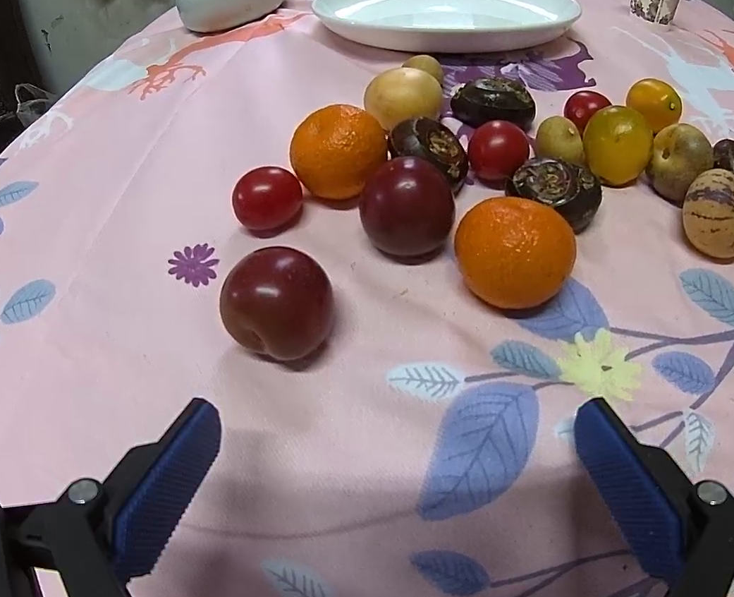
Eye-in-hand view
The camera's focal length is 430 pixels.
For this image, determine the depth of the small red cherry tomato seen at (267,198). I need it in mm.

185 mm.

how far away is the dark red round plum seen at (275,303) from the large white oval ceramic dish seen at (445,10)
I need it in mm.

388 mm.

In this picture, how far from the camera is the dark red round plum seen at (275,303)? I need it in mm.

136 mm.

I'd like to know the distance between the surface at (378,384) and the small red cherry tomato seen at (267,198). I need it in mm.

96 mm.

